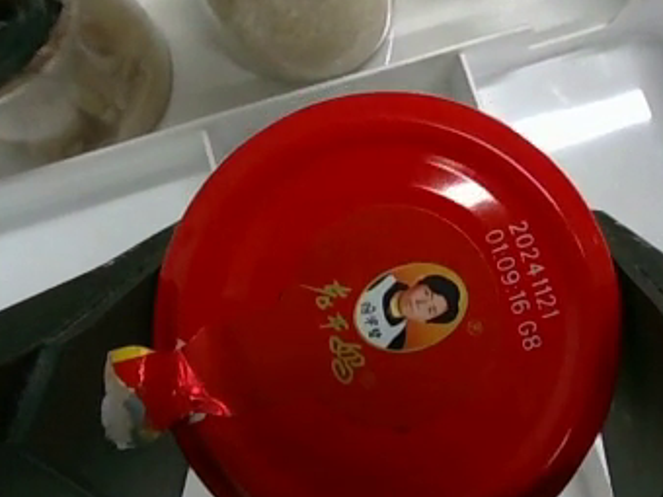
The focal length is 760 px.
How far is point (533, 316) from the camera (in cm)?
10.3
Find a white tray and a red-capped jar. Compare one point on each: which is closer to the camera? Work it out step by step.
White tray: pixel (623, 75), depth ≈ 26.6 cm
Red-capped jar: pixel (389, 289), depth ≈ 10.3 cm
Comparison: 10.3 < 26.6
Closer: red-capped jar
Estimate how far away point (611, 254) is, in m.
0.12
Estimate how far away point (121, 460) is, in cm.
9.8
